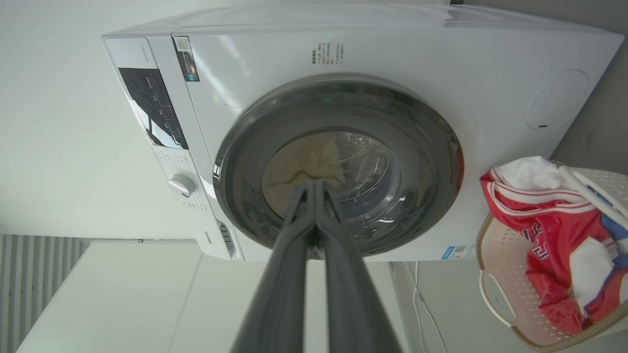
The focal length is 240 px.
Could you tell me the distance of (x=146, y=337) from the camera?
113.6cm

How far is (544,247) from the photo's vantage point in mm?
477

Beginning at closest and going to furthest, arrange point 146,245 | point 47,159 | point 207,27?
point 207,27 → point 47,159 → point 146,245

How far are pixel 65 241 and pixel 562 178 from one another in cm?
257.1

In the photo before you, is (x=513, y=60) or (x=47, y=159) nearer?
(x=513, y=60)

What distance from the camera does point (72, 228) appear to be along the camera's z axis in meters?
1.511

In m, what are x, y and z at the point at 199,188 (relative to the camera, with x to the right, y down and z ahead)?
(-0.250, 0.034, 0.535)

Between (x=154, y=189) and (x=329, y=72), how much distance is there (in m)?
1.299

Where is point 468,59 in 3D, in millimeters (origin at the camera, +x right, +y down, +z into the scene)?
(238, -174, 366)

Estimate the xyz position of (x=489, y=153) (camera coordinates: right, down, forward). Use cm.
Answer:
(34.9, -3.9, 47.4)

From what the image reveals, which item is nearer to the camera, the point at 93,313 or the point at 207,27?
the point at 207,27

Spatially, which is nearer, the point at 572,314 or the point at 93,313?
the point at 572,314

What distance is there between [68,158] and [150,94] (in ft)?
3.950

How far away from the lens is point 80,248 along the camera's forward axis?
1.693 metres

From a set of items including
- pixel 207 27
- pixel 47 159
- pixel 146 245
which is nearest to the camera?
pixel 207 27

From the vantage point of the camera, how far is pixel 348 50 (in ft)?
1.171

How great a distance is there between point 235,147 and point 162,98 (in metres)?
0.153

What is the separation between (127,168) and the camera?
1.210 meters

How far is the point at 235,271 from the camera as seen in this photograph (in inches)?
55.71

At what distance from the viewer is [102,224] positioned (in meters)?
1.483

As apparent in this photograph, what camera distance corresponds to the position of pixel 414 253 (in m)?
0.697

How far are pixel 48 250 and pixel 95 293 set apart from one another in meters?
0.762

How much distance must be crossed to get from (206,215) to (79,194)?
128.1 cm
